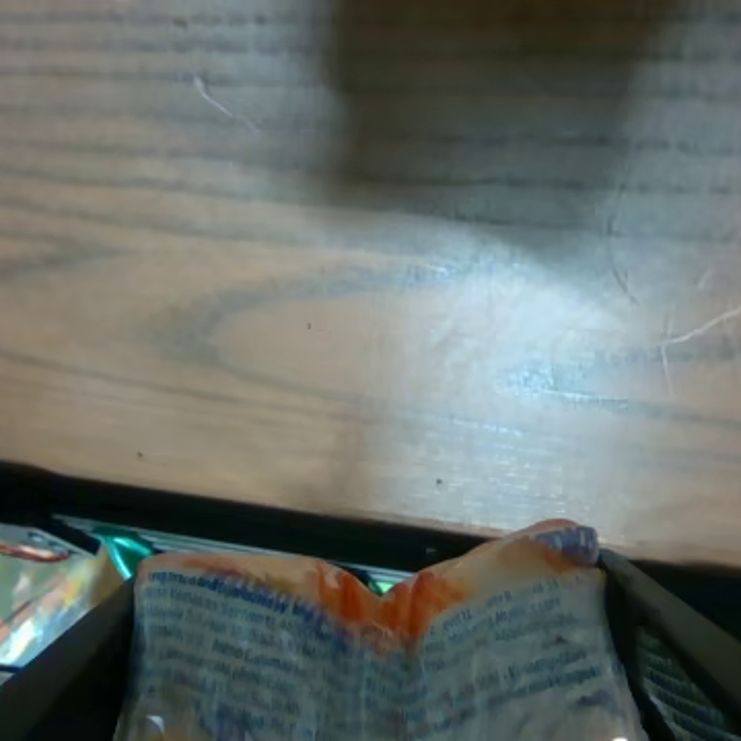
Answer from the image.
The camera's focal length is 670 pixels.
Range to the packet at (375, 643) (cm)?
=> 8.2cm.
